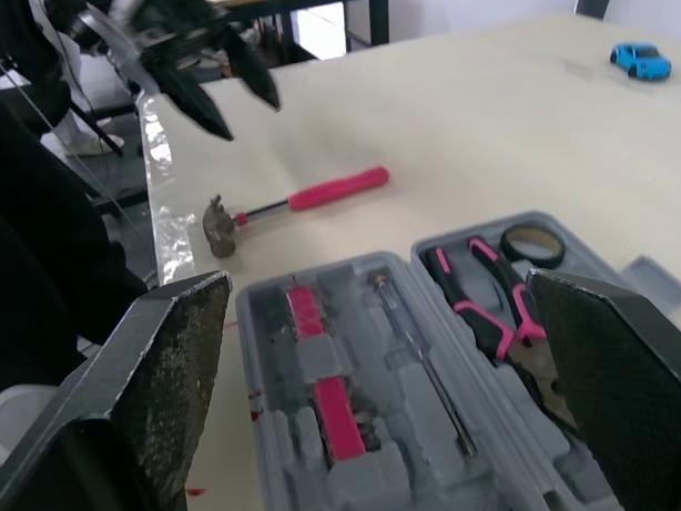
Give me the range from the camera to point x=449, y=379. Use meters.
0.244 m
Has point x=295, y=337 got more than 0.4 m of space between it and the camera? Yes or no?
No
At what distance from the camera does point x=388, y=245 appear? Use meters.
0.360 m
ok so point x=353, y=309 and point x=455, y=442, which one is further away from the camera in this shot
Point x=353, y=309
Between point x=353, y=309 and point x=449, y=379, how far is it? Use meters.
0.080 m
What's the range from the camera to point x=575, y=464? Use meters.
0.207 m
